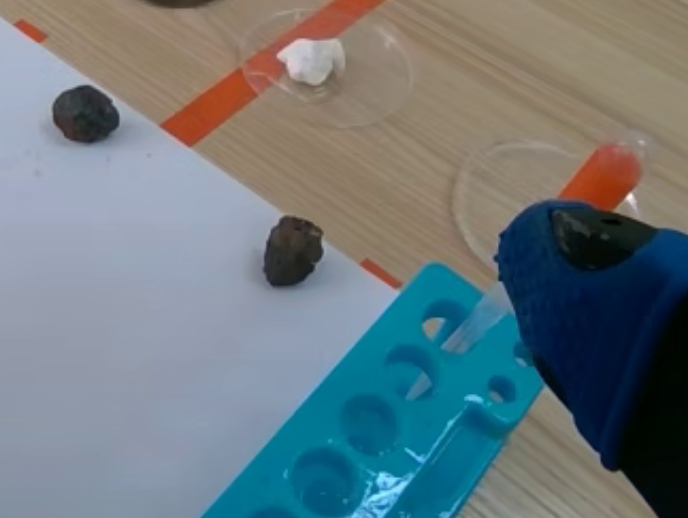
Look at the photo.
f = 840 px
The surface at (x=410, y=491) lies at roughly 233 millimetres from the camera.
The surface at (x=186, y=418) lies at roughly 303 millimetres from the camera.
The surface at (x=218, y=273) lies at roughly 343 millimetres from the camera.
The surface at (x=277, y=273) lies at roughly 340 millimetres from the camera.
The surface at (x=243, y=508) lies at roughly 216 millimetres from the camera.
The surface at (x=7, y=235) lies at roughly 332 millimetres from the camera.
